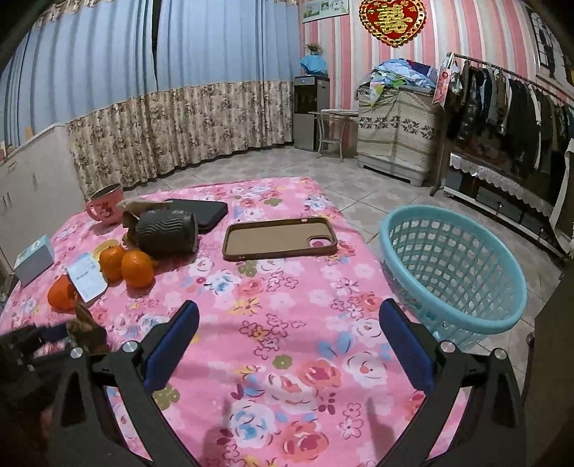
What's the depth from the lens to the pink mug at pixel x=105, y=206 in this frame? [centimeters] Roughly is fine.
Approx. 32 centimeters.
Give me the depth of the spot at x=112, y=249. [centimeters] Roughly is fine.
Approx. 23 centimeters.
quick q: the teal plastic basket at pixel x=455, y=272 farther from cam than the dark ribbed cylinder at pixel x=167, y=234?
Yes.
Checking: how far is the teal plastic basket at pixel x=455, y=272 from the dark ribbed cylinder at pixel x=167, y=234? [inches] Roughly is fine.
Approx. 19 inches.
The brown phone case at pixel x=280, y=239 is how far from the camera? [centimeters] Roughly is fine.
Approx. 30 centimeters.
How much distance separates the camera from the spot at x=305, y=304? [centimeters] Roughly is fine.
Approx. 21 centimeters.
